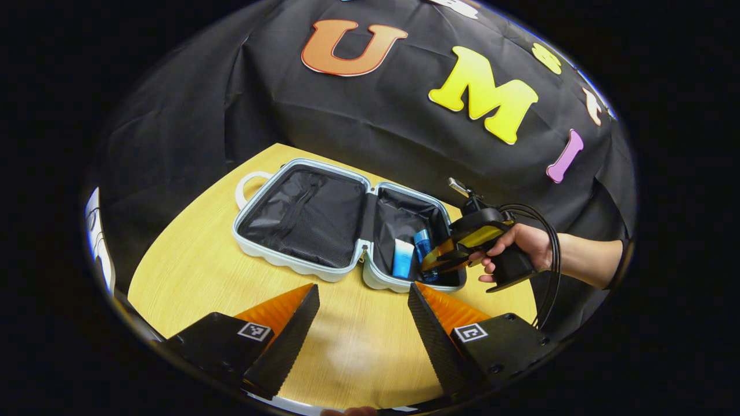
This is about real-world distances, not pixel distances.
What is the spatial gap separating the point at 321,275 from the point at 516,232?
0.31 m

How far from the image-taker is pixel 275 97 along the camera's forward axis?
1.506ft

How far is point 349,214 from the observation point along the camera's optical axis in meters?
0.39

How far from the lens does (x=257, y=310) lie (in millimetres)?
83

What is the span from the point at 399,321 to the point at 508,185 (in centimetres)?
67.4

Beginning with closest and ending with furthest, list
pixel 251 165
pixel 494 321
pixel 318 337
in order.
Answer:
pixel 494 321 < pixel 318 337 < pixel 251 165

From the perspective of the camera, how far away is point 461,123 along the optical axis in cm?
47.7

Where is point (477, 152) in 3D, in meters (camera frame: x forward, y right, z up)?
(0.528, 0.362, 0.215)

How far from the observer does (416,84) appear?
16.64 inches

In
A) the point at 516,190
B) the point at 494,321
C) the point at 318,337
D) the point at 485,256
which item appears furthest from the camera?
the point at 516,190

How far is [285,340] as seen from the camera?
62 mm

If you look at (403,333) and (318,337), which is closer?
(318,337)

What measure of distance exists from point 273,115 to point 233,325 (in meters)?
0.68

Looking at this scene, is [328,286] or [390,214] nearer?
[328,286]

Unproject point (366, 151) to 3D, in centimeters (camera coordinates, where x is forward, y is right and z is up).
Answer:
(58.9, -1.1, 21.4)

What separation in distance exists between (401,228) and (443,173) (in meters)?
0.30

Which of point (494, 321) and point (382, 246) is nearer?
point (494, 321)

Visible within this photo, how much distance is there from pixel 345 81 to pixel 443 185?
52.3 centimetres

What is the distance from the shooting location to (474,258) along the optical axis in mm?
264

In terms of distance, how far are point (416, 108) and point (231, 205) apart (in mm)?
572

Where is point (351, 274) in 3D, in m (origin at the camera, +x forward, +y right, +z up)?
(0.325, -0.034, -0.139)

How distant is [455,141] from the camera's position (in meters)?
0.52

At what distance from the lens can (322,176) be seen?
0.47 m
